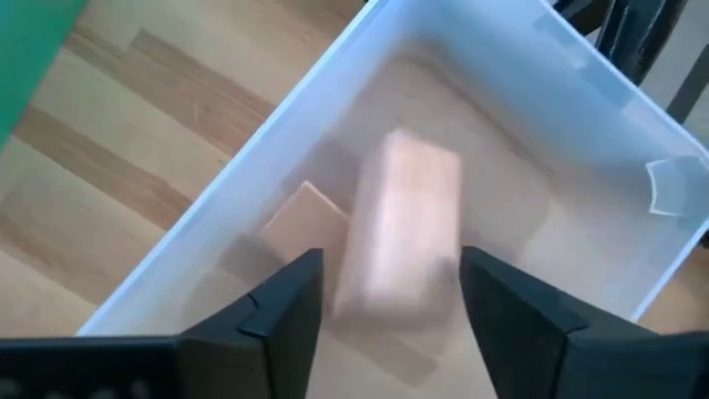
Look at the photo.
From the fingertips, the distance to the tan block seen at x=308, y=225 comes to 69mm.
